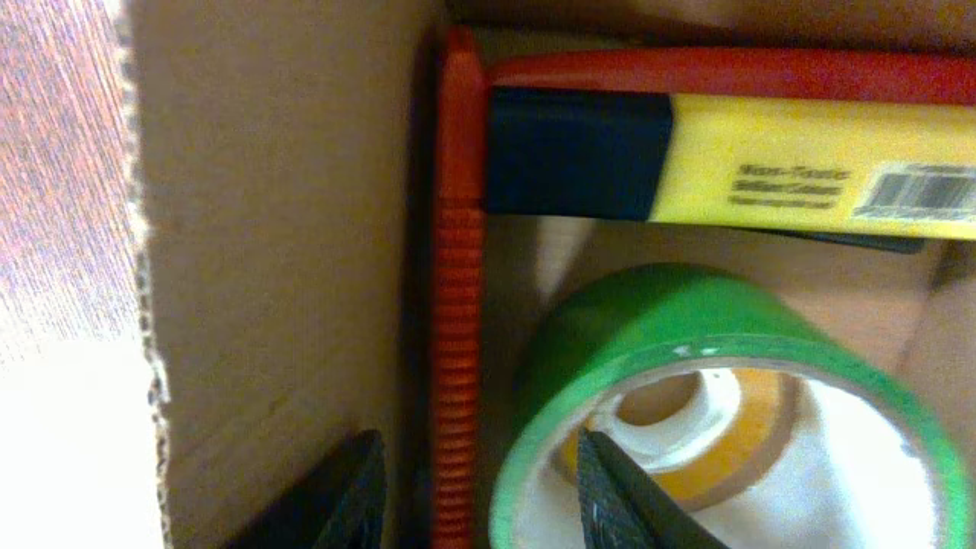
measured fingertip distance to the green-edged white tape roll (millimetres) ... 94
